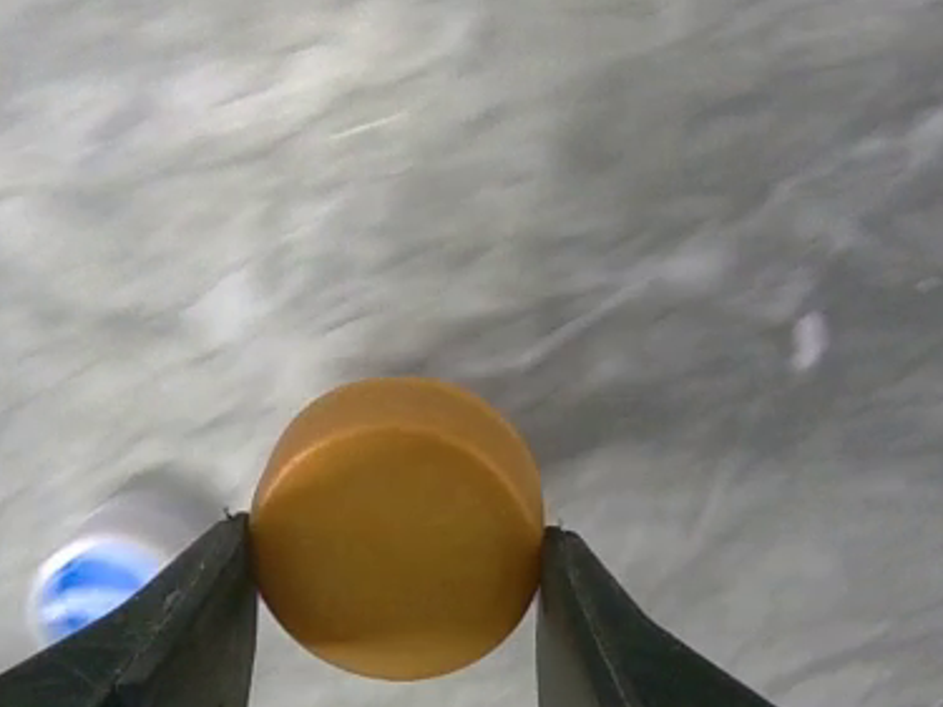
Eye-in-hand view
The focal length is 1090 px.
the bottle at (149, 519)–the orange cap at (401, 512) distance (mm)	68
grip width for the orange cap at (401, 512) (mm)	37
